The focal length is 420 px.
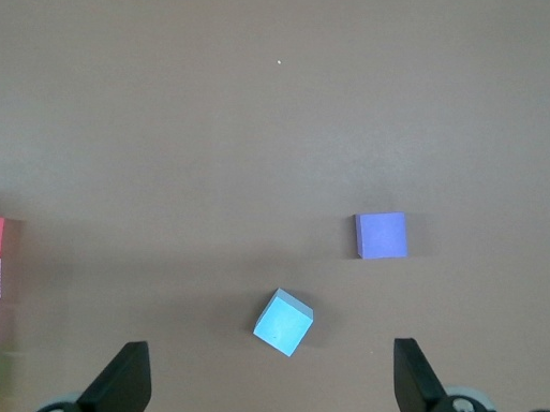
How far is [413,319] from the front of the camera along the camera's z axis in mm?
606

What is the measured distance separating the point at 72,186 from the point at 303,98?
372mm

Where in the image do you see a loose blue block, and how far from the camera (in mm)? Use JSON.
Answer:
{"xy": [284, 322], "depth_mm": 560}

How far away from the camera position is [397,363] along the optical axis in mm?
144

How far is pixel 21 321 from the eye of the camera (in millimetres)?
647

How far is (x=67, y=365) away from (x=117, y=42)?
0.492 metres

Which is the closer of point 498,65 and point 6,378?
point 498,65

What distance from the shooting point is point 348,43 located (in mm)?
609

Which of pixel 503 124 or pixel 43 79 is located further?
pixel 43 79

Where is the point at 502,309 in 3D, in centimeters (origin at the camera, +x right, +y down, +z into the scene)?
(33.7, 15.4, 59.7)

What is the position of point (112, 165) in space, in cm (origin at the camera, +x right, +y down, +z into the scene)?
(-24.4, -6.1, 63.5)

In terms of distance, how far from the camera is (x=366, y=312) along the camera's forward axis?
61.1 cm

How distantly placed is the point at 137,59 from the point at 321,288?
44.0cm

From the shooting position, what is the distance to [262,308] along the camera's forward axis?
24.45 inches

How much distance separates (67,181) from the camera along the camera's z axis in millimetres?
640

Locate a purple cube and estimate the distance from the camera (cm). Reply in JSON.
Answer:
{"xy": [382, 235], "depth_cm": 54.9}

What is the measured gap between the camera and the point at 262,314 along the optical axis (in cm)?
59.9

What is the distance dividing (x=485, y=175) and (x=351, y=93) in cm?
23.4

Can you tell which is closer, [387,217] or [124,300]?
[387,217]
